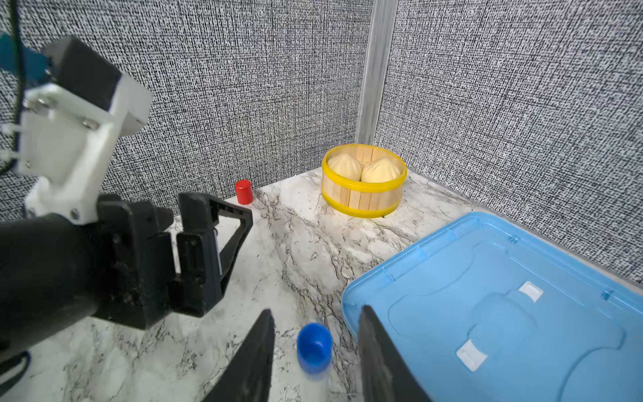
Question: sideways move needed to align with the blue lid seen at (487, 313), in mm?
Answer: Right 213 millimetres.

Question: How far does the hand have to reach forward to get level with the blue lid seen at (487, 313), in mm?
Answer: 115 millimetres.

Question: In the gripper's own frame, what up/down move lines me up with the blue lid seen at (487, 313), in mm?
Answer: Down 154 millimetres.

